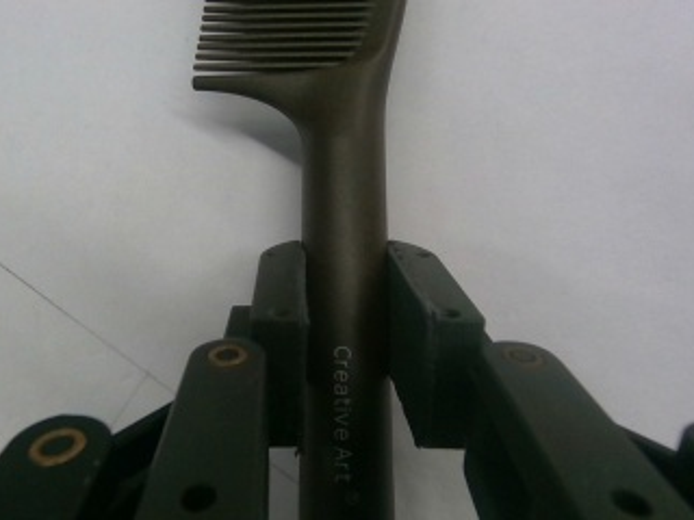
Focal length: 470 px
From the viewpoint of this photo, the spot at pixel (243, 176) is 12.4 centimeters away.
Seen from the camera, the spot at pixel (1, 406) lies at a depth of 11.2 centimeters.
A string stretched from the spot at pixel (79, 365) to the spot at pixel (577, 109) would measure 14.7 centimeters.
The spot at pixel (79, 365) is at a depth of 11.4 centimeters.
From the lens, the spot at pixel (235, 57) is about 9.4 centimeters away.
